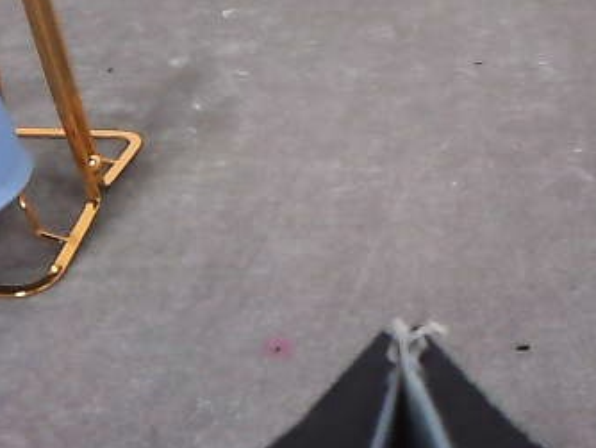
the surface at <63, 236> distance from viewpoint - 14.5 in
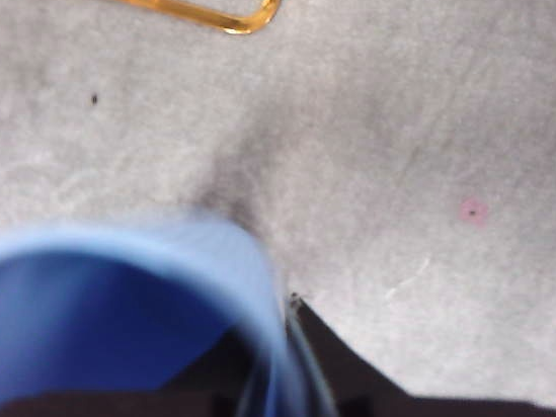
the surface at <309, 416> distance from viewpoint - 3.6 in
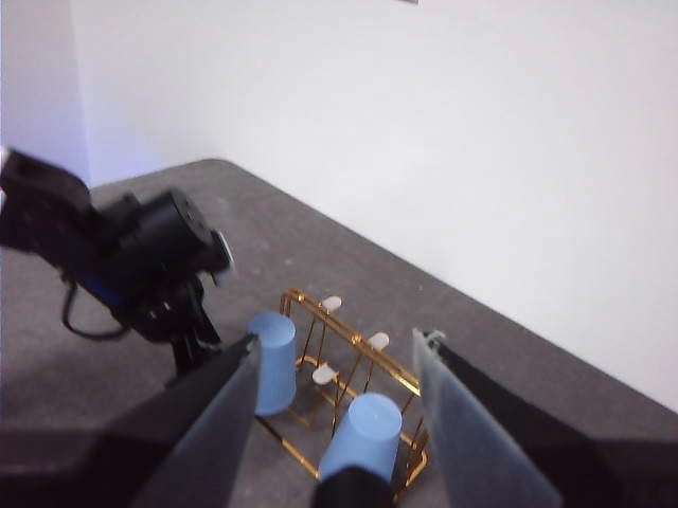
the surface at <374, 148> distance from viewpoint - 36.8 in
